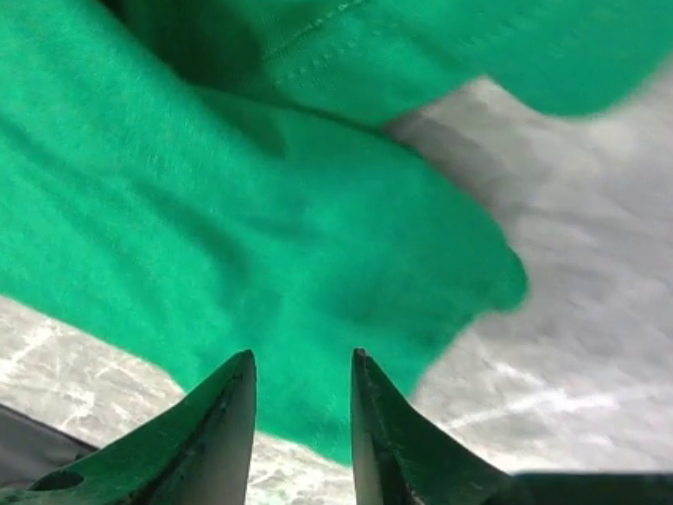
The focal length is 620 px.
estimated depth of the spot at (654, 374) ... 15.1 centimeters
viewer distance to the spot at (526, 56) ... 10.1 centimeters
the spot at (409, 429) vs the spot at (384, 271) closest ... the spot at (409, 429)
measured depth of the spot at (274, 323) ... 16.4 centimeters
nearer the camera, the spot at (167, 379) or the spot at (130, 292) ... the spot at (130, 292)
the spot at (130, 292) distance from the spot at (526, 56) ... 11.8 centimeters
